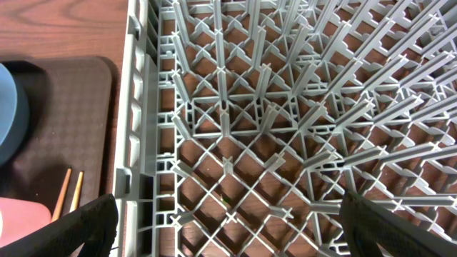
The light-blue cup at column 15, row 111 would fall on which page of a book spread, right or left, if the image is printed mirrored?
Right
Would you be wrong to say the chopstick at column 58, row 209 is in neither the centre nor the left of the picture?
Yes
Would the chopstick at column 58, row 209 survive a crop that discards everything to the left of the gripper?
No
